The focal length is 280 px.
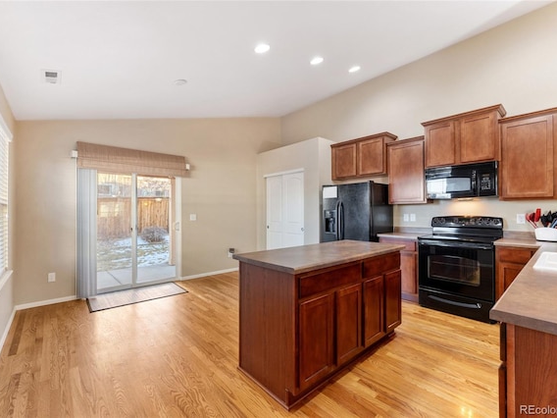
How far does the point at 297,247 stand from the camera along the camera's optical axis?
2599 mm

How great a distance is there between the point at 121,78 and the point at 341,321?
3211 mm

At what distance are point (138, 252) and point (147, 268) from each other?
39 cm

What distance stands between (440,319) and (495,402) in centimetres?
148

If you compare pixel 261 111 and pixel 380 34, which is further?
pixel 261 111

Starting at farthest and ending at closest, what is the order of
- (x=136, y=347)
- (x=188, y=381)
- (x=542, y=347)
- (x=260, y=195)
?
1. (x=260, y=195)
2. (x=136, y=347)
3. (x=188, y=381)
4. (x=542, y=347)

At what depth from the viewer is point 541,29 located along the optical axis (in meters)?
3.23

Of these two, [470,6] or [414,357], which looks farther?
[470,6]

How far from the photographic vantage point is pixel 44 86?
2757 mm

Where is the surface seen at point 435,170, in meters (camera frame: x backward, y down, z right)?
(-3.74, -0.51, 2.08)

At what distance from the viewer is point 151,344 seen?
8.56 feet

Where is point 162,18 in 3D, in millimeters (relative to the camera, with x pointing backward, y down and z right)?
(-2152, -1505, -920)

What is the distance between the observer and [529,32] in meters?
3.31

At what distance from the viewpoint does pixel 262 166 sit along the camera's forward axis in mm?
5831

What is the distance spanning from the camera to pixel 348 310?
213cm

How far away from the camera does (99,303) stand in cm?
370

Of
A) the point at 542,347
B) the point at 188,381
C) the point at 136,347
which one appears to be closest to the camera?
the point at 542,347

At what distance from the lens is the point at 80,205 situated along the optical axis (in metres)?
3.86

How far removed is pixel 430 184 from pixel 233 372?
332 centimetres

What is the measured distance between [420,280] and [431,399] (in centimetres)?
196

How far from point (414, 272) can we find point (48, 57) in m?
4.56

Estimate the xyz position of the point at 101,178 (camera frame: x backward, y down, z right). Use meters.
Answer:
(-4.16, -0.48, -2.73)

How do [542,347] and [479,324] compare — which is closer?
[542,347]
